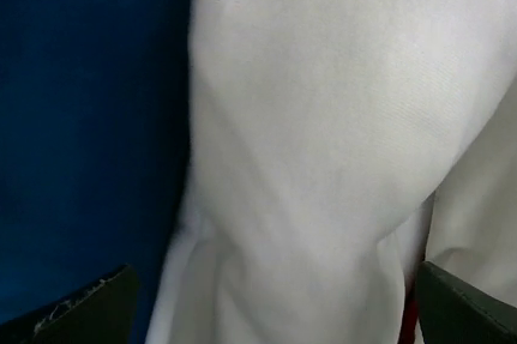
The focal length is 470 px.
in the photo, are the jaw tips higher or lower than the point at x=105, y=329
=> In the photo, the jaw tips appear higher than the point at x=105, y=329.
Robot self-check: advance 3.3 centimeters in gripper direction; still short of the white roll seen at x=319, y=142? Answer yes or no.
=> no
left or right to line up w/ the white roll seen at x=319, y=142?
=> My answer: right.
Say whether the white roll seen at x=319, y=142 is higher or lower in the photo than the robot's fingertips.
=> The white roll seen at x=319, y=142 is higher in the photo.
